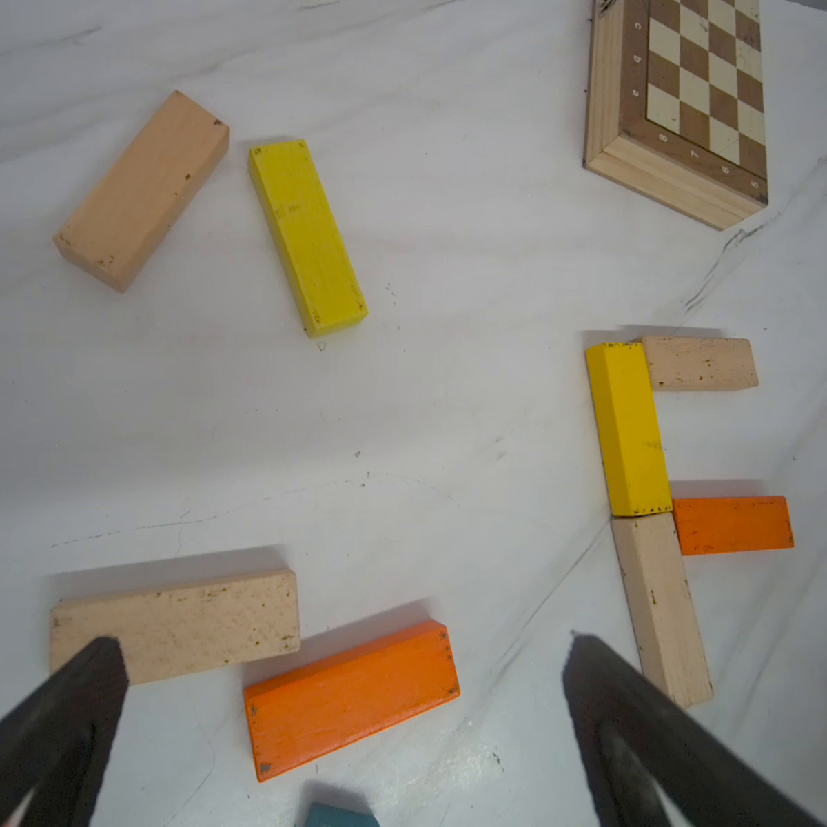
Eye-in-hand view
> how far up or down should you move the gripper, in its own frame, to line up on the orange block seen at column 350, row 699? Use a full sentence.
Measured in the wrist cam image, the orange block seen at column 350, row 699's vertical distance from the end effector's aim line is 9.6 cm down.
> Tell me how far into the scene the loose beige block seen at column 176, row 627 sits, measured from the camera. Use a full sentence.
The z-distance from the camera to the loose beige block seen at column 176, row 627 is 17.4 cm.
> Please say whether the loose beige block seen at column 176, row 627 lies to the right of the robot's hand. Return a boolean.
false
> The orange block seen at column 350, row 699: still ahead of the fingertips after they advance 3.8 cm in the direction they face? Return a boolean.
true
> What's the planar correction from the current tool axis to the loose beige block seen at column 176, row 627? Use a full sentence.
To line the gripper up with the loose beige block seen at column 176, row 627 in its own frame, it should move 6.4 cm left and 6.1 cm down.
